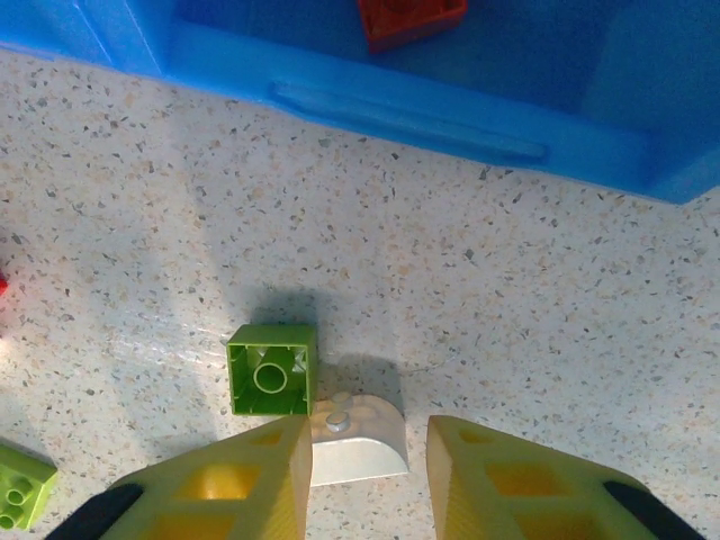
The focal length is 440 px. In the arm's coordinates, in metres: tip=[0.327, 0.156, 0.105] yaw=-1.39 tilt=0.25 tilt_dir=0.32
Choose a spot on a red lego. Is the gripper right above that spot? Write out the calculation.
Red lego: pixel (394, 23)
Where the gripper would land: (374, 309)
Offset right in the picture ≈ 0.007 m
Offset up in the picture ≈ 0.101 m
Picture right, in the arm's axes = (cos(yaw), sin(yaw)) = (cos(-1.39), sin(-1.39)) = (0.180, -0.984)
Picture up, in the arm's axes = (-sin(yaw), cos(yaw)) = (0.984, 0.180)
Move = offset right · picture right + offset up · picture up = 0.007 · (0.180, -0.984) + 0.101 · (0.984, 0.180) = (0.101, 0.011) m
Goal = tip + move = (0.327, 0.156) + (0.101, 0.011) = (0.428, 0.167) m
Length of the move = √(0.101² + 0.011²) = 0.102 m
Lined up (within 0.02 m)? 0.102 ≥ 0.02, so no
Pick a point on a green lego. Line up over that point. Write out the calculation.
Green lego: pixel (271, 357)
Where the gripper would land: (374, 309)
Offset right in the picture ≈ -0.040 m
Offset up in the picture ≈ -0.015 m
Picture right, in the arm's axes = (cos(yaw), sin(yaw)) = (cos(-1.39), sin(-1.39)) = (0.180, -0.984)
Picture up, in the arm's axes = (-sin(yaw), cos(yaw)) = (0.984, 0.180)
Move = offset right · picture right + offset up · picture up = -0.040 · (0.180, -0.984) + (-0.015) · (0.984, 0.180) = (-0.022, 0.037) m
Goal = tip + move = (0.327, 0.156) + (-0.022, 0.037) = (0.305, 0.193) m
Length of the move = √((-0.022)² + 0.037²) = 0.043 m
Already lined up (within 0.02 m)? 0.043 ≥ 0.02, so no
